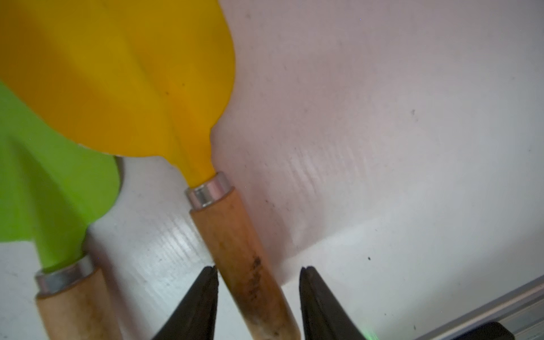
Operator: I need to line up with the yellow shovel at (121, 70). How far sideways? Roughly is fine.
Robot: 0.05 meters left.
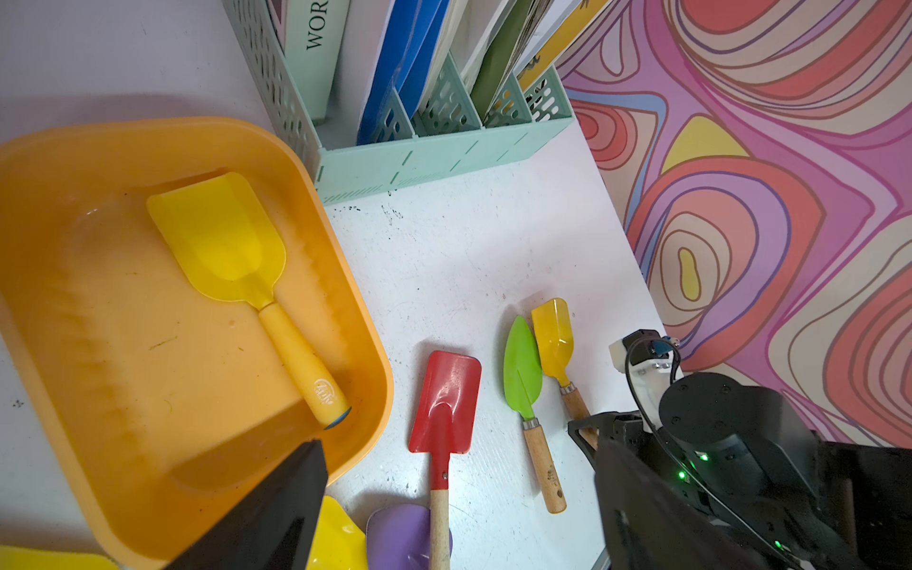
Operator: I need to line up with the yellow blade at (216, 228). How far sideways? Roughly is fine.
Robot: 0.18 meters left.
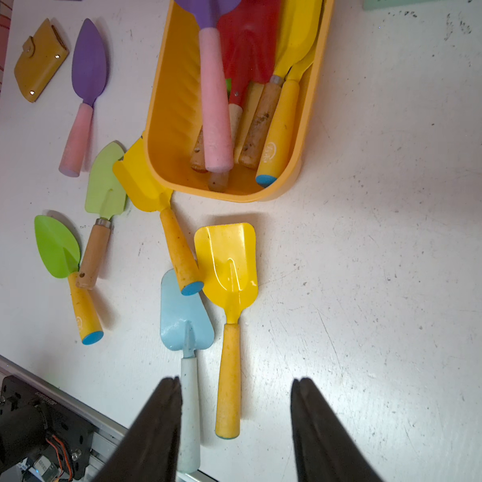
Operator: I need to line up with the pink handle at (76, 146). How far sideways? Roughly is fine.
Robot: 0.23 meters left.
